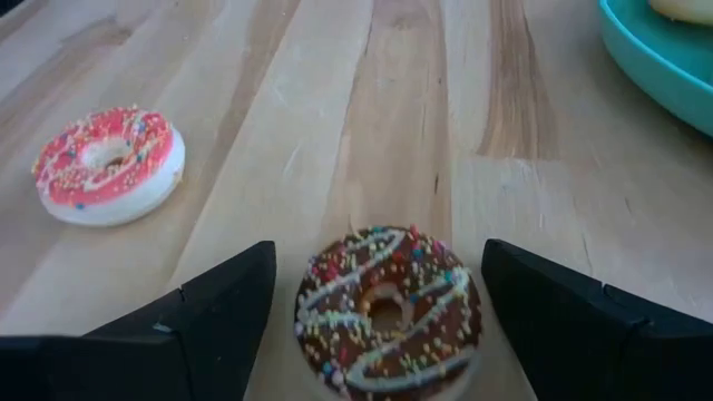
how much sideways and how much vertical for the gripper to target the pink donut at (106, 165)
In centimetres, please.
=> 10cm left and 2cm up.
Report the distance the pink donut at (106, 165) lies ahead of the fingertips along the gripper's heading. In centimetres, please.
=> 3cm.
Check whether the brown donut at (388, 310) sits less than 3cm away from the jaw tips. Return a boolean.
=> True
